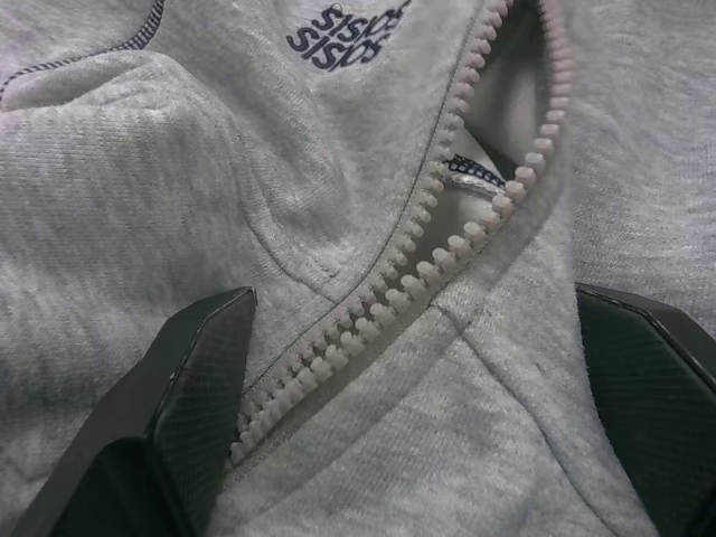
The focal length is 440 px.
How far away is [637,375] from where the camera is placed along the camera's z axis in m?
0.072

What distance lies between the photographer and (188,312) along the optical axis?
79 millimetres

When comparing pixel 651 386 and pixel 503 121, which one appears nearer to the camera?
pixel 651 386

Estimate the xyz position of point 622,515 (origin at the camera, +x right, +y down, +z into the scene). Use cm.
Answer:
(4.4, 4.1, 7.3)

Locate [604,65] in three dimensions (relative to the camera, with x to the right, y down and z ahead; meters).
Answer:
(0.061, -0.051, 0.109)

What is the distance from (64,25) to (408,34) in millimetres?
92

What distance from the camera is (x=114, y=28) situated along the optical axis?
115mm

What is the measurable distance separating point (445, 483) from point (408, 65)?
0.089 m

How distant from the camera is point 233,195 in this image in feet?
0.311

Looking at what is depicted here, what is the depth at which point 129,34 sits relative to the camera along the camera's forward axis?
114 mm

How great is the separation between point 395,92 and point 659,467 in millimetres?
89

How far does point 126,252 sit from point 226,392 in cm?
3.2

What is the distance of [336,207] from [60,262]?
0.055m

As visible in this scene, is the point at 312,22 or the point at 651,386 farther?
the point at 312,22

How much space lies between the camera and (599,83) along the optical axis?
106 millimetres

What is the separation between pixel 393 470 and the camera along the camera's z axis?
7.6 cm

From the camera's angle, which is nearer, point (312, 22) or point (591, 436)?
point (591, 436)

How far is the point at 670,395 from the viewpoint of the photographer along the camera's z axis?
66 millimetres

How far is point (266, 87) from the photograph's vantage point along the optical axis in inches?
4.13

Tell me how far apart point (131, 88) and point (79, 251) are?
0.034 metres

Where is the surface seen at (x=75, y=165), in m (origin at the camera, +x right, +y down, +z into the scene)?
(-0.050, -0.019, 0.077)
